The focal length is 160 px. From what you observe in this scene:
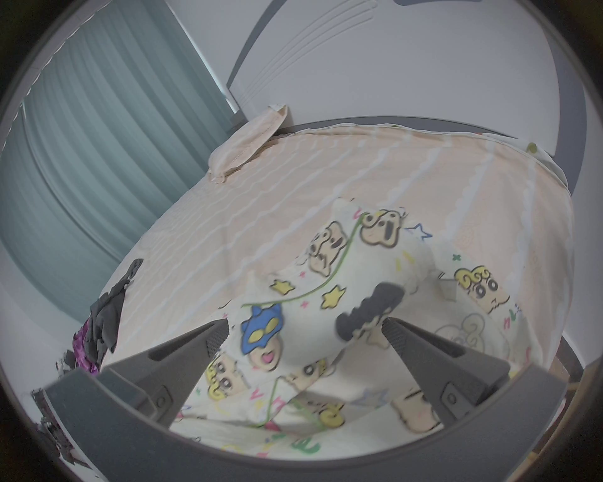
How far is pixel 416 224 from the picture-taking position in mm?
144

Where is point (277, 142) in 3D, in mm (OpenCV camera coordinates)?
(-96, -402, 596)

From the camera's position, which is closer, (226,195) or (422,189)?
(422,189)

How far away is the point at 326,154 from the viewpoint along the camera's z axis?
1.096 ft

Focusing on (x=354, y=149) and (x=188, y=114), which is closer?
(x=354, y=149)

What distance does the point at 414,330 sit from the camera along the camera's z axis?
6.1 centimetres

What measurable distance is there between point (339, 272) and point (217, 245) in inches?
9.31

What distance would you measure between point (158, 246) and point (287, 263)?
583 mm

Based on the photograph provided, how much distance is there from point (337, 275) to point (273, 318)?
2.37 inches

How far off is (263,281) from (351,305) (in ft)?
0.293

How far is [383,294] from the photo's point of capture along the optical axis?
8.7 cm

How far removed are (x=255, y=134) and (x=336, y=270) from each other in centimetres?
66.2

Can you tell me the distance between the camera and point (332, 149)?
1.109ft

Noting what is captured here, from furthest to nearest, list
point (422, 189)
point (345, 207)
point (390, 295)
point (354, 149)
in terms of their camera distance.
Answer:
point (354, 149), point (422, 189), point (345, 207), point (390, 295)

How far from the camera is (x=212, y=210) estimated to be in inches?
15.88

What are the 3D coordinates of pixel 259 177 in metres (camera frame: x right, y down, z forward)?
(-0.109, -0.167, 0.405)

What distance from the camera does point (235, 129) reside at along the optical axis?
43.52 inches

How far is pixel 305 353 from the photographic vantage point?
3.53 inches

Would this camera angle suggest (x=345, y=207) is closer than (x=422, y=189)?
Yes

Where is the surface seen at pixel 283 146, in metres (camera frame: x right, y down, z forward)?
(-0.061, -0.333, 0.521)

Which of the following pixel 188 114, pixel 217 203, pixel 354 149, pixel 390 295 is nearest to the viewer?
pixel 390 295

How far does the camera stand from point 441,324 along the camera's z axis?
0.086 meters

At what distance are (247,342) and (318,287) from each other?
0.233 feet
